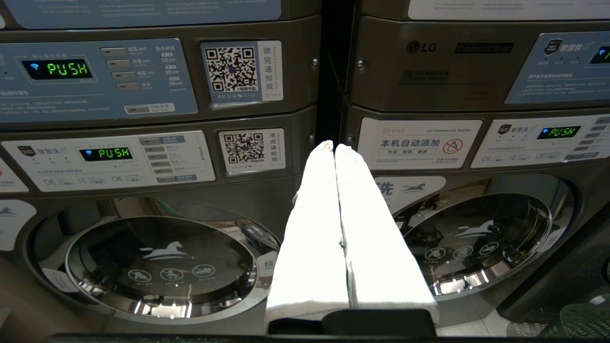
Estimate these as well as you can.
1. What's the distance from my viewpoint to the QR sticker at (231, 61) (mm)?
404
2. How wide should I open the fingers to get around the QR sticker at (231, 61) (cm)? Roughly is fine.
6
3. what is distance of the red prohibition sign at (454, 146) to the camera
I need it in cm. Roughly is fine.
54
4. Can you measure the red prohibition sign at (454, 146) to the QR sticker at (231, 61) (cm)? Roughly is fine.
39
